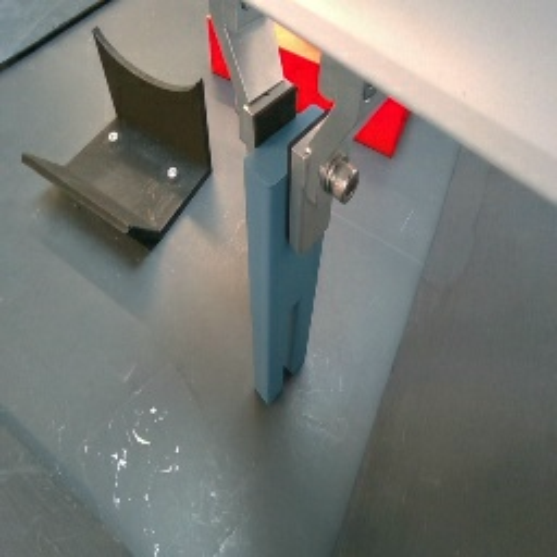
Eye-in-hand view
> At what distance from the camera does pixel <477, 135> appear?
The camera is 6.4 centimeters from pixel <477, 135>.
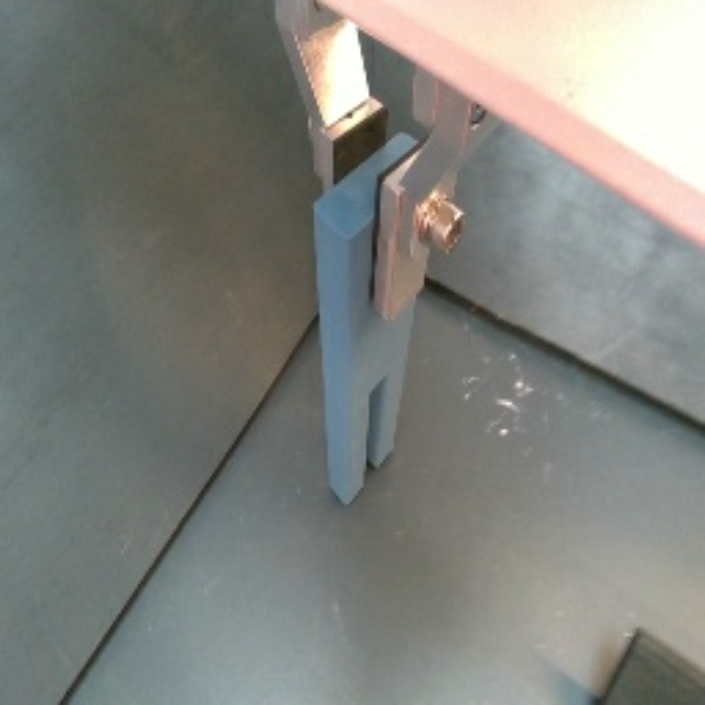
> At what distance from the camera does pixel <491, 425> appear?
The camera is 26.5 centimeters from pixel <491, 425>.
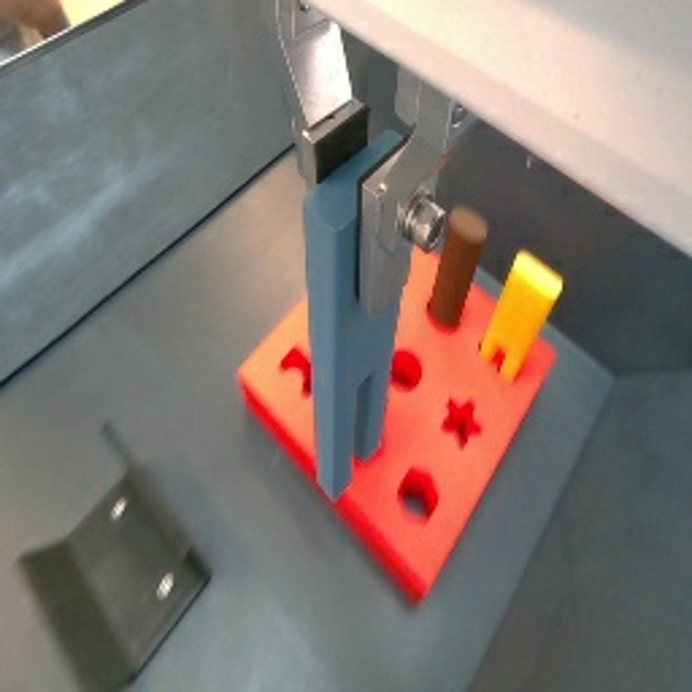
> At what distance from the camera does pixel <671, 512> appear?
The camera is 33.7 centimeters from pixel <671, 512>.
